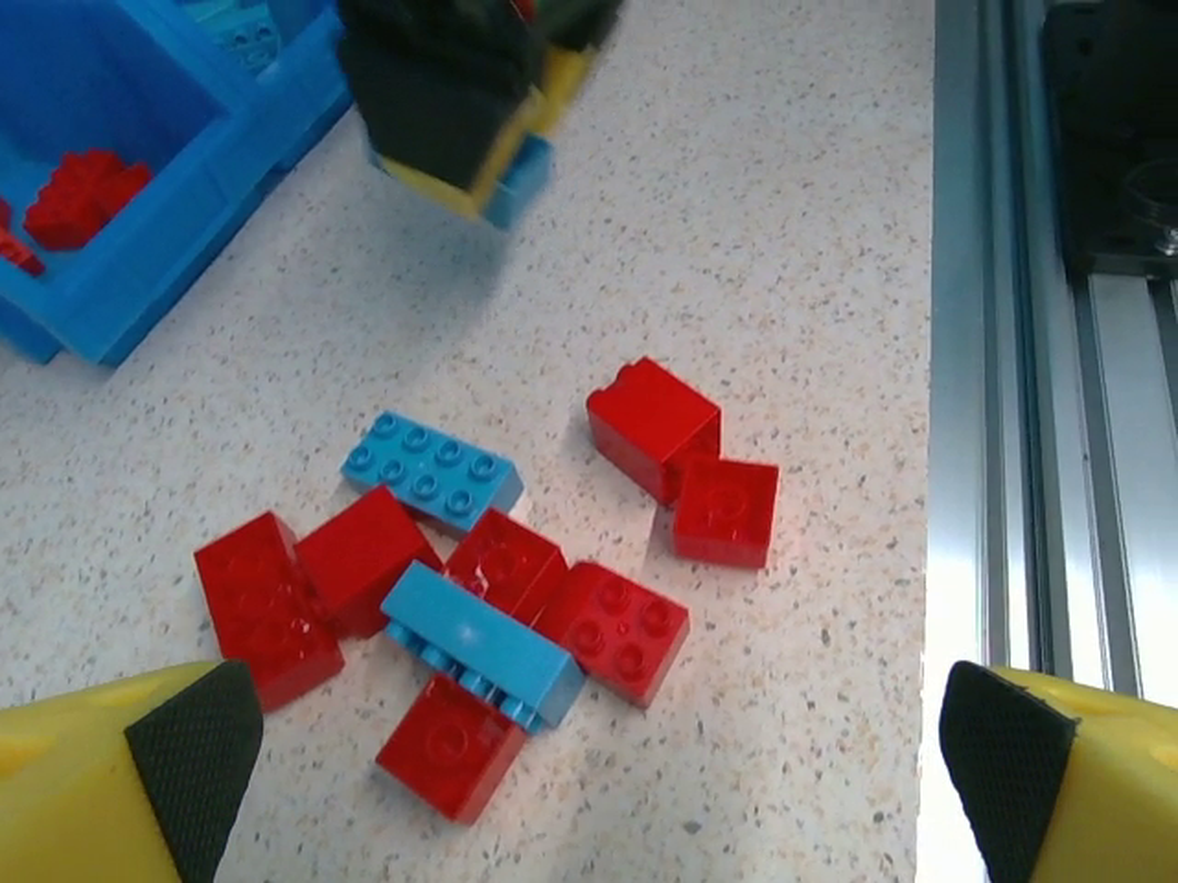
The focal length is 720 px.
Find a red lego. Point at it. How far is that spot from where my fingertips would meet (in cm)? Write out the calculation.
Where the fingertips would meet: pixel (598, 703), depth: about 9.3 cm
Red lego: pixel (451, 749), depth: about 21.2 cm
Ahead = object depth - fingertip depth = 21.2 - 9.3 = 11.9 cm
Right of the fingertips: about -4.2 cm
Down from the fingertips: about 5.8 cm
Straight-line distance = sqrt(ahead^2 + right^2 + down^2) = sqrt(11.9^2 + (-4.2)^2 + 5.8^2) = 13.9 cm
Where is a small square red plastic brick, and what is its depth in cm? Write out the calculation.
Pixel: (729, 495)
Edge pixels: (718, 564), (731, 460)
Span in pixels = sqrt((731 - 718)^2 + (564 - 460)^2) = 105 px
Actual span: about 3.6 cm
Distance from the camera = focal length * actual span / span in pixels = 720 * 3.6 / 105 = 24.7 cm
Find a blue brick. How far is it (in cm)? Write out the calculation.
Pixel: (444, 477)
Edge pixels: (418, 510), (451, 438)
Span in pixels = sqrt((451 - 418)^2 + (510 - 438)^2) = 79 px
Actual span: about 3.0 cm
Distance from the camera = focal length * actual span / span in pixels = 720 * 3.0 / 79 = 27.3 cm
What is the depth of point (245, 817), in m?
0.232
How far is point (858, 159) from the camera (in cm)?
36.1
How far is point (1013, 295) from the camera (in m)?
0.310
